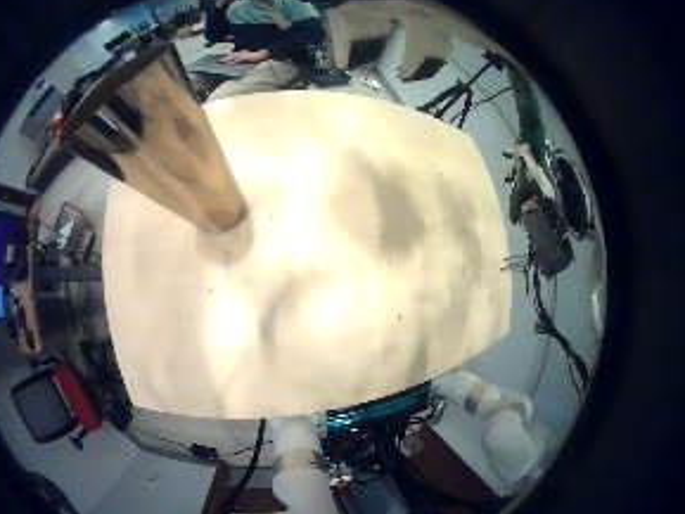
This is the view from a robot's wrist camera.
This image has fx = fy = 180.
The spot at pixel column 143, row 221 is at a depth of 21 cm.
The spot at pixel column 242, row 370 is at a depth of 25 cm.
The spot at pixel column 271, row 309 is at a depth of 28 cm.
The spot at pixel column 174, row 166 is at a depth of 9 cm.
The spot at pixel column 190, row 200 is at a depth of 14 cm.
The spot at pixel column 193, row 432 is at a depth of 54 cm.
